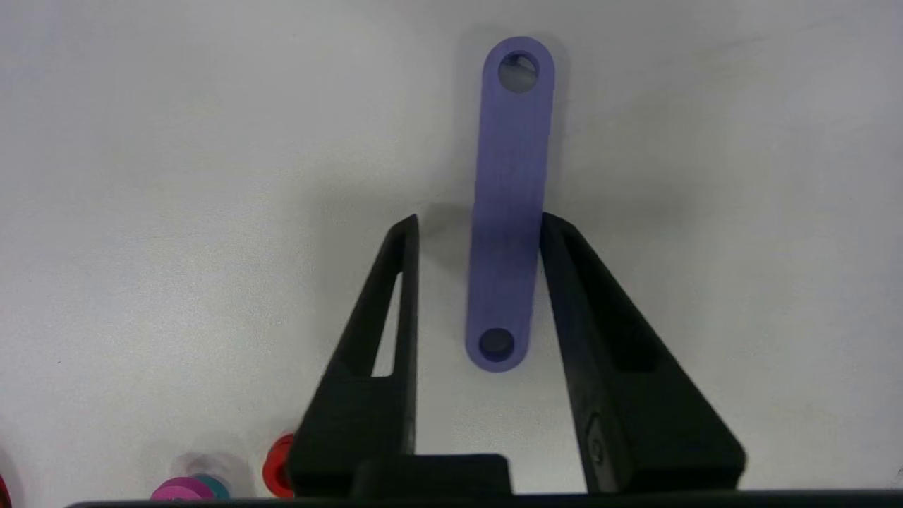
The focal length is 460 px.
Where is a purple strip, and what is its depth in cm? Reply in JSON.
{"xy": [516, 111], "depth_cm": 10.9}
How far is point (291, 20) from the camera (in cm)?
12.0
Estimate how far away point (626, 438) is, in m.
0.065
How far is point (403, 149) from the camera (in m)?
0.124
